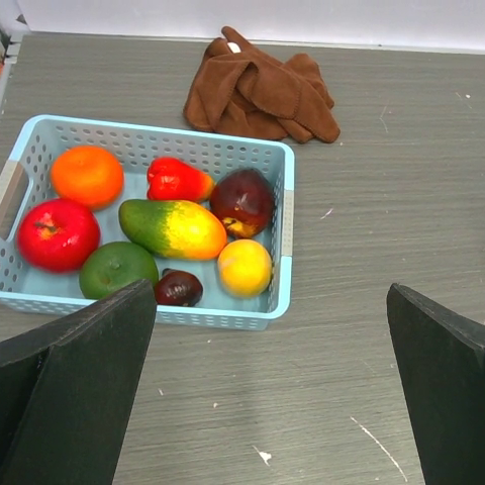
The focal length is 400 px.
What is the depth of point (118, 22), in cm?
62.1
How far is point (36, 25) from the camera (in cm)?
61.0
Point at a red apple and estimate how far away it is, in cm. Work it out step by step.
Position in the image: (59, 232)
Endpoints: (23, 218), (91, 252)
Size in pixels = √((91 - 23)² + (252 - 218)²) = 76 px
Actual size ≈ 7.5 cm
Depth = focal length × actual size / size in pixels = 400 × 7.5 / 76 = 39.5 cm
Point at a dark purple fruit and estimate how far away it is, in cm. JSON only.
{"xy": [178, 288], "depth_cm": 40.4}
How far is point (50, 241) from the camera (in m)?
0.390
